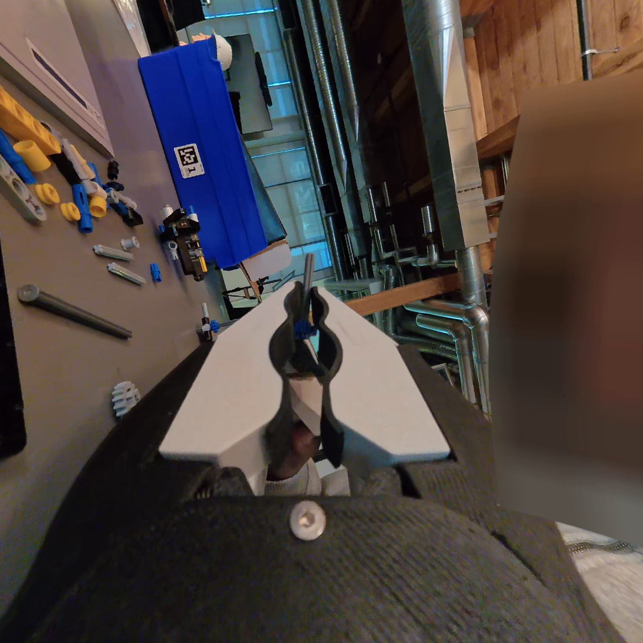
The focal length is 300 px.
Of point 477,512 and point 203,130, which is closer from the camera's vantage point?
point 477,512

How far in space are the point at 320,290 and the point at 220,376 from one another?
0.193ft

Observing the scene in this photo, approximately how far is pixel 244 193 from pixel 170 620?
443 millimetres

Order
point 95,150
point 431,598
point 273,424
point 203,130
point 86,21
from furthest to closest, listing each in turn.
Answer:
point 203,130 → point 86,21 → point 95,150 → point 273,424 → point 431,598

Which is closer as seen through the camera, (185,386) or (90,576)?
(90,576)

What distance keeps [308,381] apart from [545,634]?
0.384ft

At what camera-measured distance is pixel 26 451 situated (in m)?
0.079

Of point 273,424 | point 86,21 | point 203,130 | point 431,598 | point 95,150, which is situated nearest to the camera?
point 431,598

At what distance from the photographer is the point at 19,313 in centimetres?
8.8

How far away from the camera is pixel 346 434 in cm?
7.0

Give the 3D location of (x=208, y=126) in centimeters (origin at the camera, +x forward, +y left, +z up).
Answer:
(39.5, 15.5, 26.3)

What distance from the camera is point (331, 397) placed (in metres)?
0.078

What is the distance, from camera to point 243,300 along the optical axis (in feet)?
10.907

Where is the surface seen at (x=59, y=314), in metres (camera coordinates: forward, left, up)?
(0.104, 0.094, 0.003)

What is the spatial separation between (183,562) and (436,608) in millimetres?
37

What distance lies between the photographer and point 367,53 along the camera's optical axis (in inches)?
168.64

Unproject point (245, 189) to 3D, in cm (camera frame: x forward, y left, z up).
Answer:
(41.4, 10.8, 18.5)

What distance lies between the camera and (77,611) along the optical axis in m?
0.040

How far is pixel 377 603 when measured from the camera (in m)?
0.043

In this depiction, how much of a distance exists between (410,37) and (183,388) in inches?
141.94

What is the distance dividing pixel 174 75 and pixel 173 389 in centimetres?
48.0

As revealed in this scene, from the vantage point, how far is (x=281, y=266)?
51.1 centimetres
